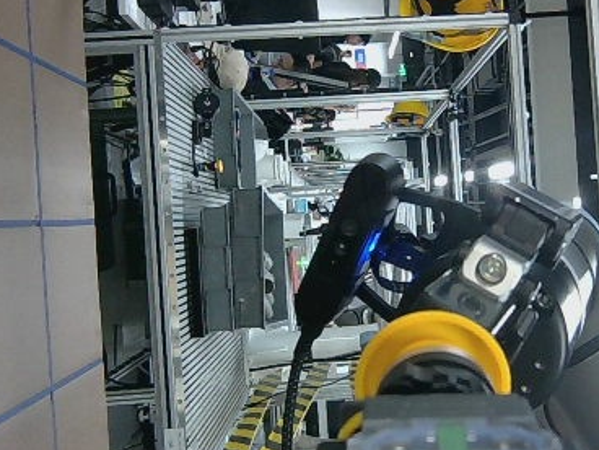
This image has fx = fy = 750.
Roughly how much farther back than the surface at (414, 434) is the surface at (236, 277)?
Roughly 2.036m.
